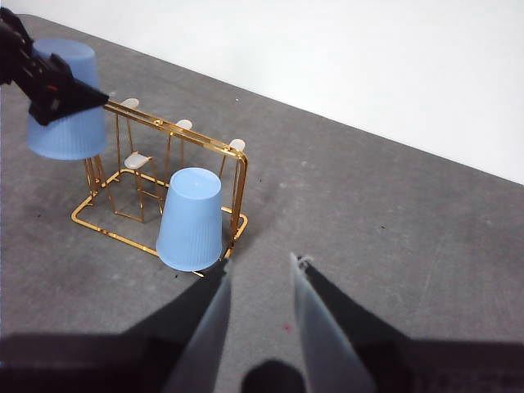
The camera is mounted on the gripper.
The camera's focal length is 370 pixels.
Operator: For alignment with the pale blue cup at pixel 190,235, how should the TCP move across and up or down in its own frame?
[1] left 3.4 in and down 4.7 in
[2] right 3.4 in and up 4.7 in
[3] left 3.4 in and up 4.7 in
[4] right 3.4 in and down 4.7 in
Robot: 1
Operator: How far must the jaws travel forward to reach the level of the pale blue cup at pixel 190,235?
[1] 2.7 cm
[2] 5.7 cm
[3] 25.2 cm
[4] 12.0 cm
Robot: 3
